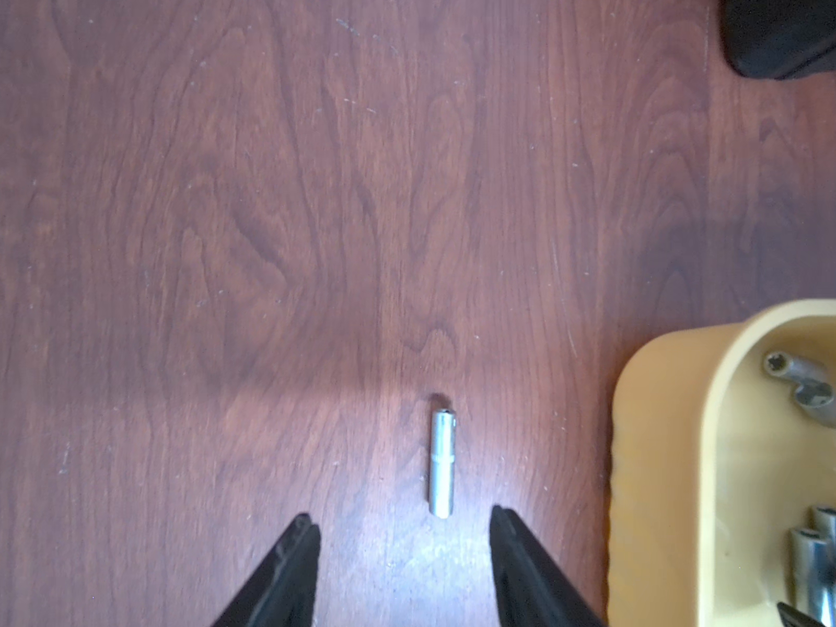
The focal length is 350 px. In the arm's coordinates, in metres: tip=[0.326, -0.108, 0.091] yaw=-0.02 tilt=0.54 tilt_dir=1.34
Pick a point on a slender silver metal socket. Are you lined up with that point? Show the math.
Slender silver metal socket: pixel (445, 421)
Spot straight below the gripper: (391, 436)
Gap right in the image: about 0.025 m
Gap up in the image: about 0.008 m
Image right, in the arm's axes = (cos(yaw), sin(yaw)) = (cos(-0.02), sin(-0.02)) = (1.000, -0.020)
Image up, in the arm's axes = (-sin(yaw), cos(yaw)) = (0.020, 1.000)
Move = gap right * image right + gap up * image up = 0.025 * (1.000, -0.020) + 0.008 * (0.020, 1.000) = (0.025, 0.007) m
Target = tip + move = (0.326, -0.108) + (0.025, 0.007) = (0.351, -0.101) m
Distance to move = sqrt(0.025^2 + 0.007^2) = 0.026 m
Lined up (within 0.02 m)? 0.026 >= 0.02, so no
